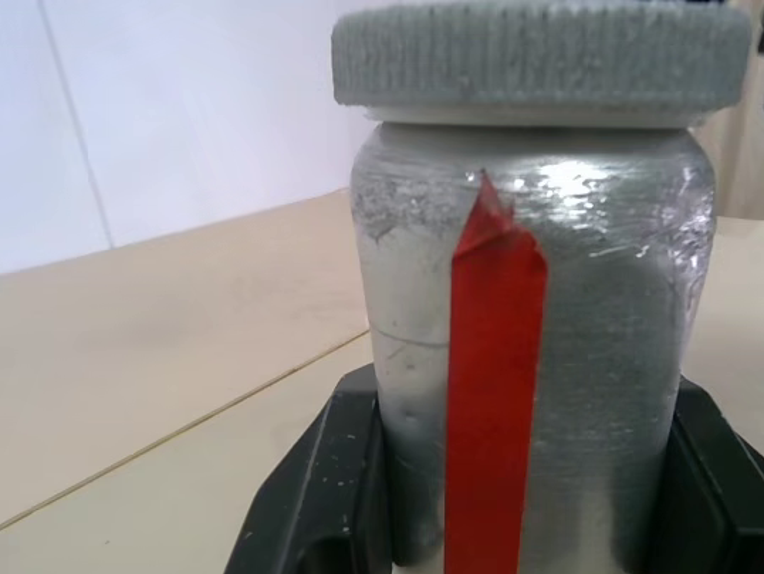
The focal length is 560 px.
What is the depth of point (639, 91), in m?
0.054
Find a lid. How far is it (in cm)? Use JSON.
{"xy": [540, 58], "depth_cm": 5.3}
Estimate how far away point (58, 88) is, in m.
0.552
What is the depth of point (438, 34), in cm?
5.4
